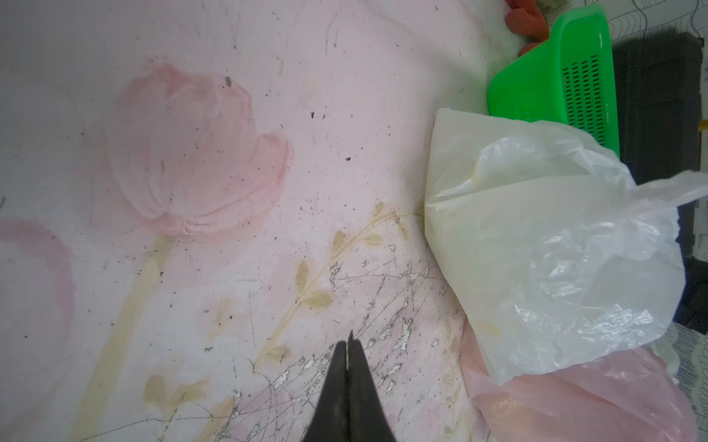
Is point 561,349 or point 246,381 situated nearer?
point 246,381

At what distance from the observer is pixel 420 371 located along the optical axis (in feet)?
1.01

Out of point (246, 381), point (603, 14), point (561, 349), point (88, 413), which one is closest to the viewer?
point (88, 413)

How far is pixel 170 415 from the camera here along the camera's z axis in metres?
0.16

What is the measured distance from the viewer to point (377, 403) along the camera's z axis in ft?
0.22

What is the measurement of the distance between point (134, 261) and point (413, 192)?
254 millimetres

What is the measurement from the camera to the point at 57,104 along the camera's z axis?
0.13 metres

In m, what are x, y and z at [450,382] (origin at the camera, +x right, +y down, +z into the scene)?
(0.139, 0.216, 0.342)

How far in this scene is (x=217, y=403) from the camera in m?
0.18

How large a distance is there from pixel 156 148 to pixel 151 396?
0.484 feet

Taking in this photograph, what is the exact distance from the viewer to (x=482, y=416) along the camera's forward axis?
1.291ft

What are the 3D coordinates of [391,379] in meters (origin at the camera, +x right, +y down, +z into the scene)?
(0.047, 0.173, 0.278)

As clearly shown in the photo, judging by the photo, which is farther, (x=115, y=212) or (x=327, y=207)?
(x=327, y=207)

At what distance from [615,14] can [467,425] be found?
0.71 m

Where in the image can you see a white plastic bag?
(556,249)

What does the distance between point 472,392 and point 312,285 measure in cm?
31.2

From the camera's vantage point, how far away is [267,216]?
0.645ft

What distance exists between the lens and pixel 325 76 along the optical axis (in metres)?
0.22
